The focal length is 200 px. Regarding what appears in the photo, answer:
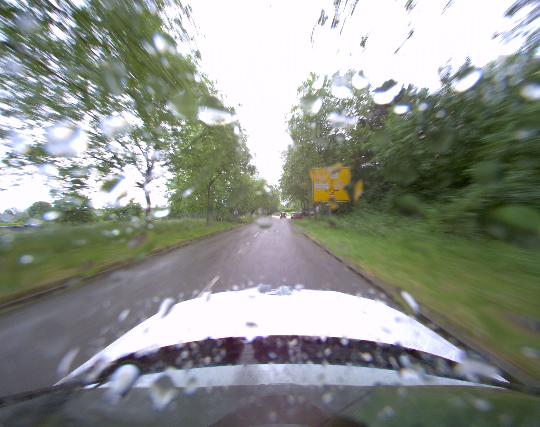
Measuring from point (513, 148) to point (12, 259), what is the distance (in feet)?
58.1

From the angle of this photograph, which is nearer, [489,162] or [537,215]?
[537,215]

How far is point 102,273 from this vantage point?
5.64 metres

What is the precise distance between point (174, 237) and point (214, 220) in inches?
692

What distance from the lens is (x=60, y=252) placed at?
7542 millimetres

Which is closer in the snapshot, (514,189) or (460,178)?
(514,189)

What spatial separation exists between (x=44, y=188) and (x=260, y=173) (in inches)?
1568

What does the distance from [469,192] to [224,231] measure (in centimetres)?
1673

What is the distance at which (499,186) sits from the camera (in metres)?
6.17

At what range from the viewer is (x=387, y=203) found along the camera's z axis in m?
11.8

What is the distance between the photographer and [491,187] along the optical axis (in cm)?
643

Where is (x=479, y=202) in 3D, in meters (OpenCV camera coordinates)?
(6.58, -0.30, 6.47)

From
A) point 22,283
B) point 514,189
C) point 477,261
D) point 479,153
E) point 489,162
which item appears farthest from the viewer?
point 479,153

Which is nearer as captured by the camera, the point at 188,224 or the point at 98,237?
the point at 98,237

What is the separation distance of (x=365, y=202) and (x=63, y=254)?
1876 cm

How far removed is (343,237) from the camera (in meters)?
8.66

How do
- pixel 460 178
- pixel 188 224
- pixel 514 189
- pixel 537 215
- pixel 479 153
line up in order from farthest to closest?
1. pixel 188 224
2. pixel 460 178
3. pixel 479 153
4. pixel 514 189
5. pixel 537 215

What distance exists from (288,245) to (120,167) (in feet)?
55.5

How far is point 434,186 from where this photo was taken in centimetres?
1046

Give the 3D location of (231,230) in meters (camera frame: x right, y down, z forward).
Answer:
(-4.19, 1.78, 20.01)

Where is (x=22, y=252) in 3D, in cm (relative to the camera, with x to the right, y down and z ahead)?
(-826, 131, 665)

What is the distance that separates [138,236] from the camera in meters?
11.7

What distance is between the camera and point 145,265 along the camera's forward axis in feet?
21.4
